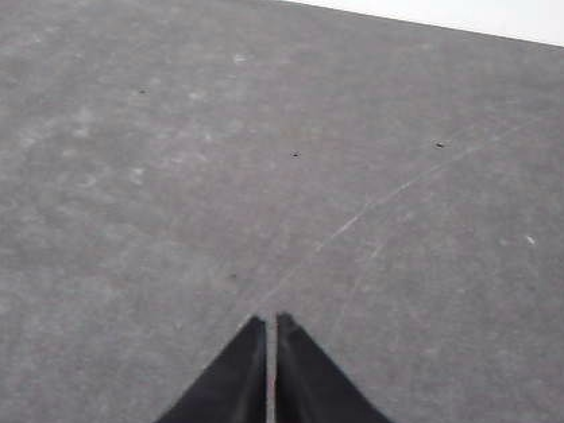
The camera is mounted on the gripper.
depth of pixel 72,209
[A] 20.3 inches [B] 13.0 inches [C] 31.7 inches [D] 49.4 inches
Answer:
B
Work out how far pixel 112,94 is from the camera's viewpoint.
[A] 8.0 inches [B] 17.5 inches [C] 3.7 inches
Answer:
B
Camera-to-pixel 285,82 range?
[A] 13.5 inches [B] 43.2 inches [C] 29.3 inches [D] 19.9 inches
Answer:
D
Pixel 212,33 further away than pixel 401,186?
[A] No [B] Yes
Answer:
B
